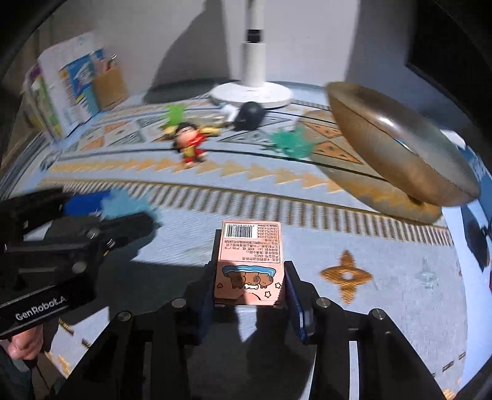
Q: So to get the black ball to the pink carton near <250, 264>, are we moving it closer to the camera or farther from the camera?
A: Closer.
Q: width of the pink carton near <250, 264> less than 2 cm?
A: No.
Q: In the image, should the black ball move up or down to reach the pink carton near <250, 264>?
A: Down.
